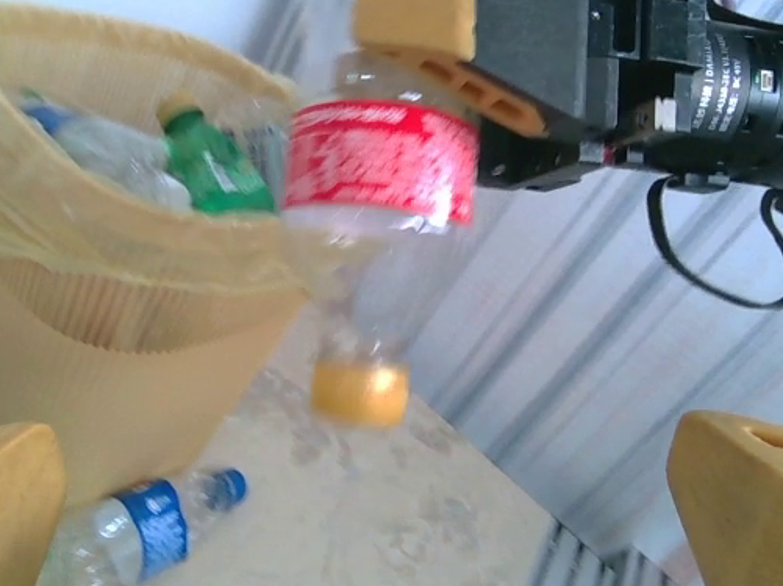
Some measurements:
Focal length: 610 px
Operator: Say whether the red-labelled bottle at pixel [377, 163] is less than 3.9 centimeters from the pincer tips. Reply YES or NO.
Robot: NO
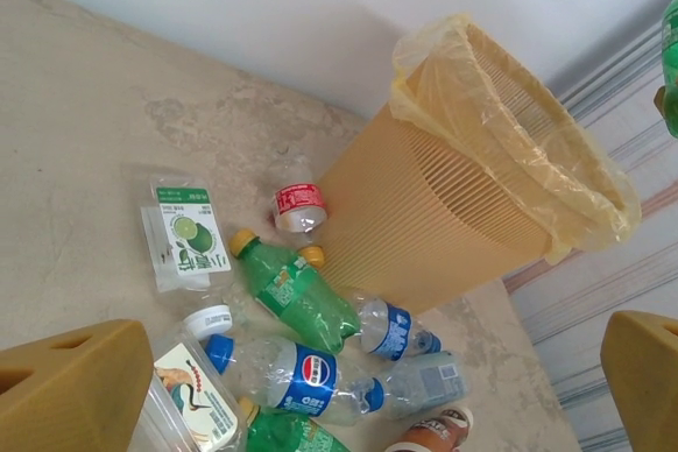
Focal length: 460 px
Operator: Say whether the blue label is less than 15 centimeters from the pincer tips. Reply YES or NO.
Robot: NO
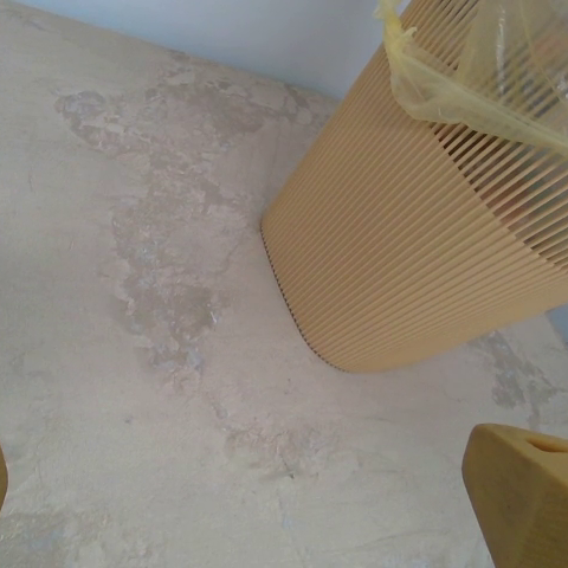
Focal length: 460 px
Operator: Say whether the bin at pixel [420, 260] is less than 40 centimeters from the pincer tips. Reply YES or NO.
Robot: YES
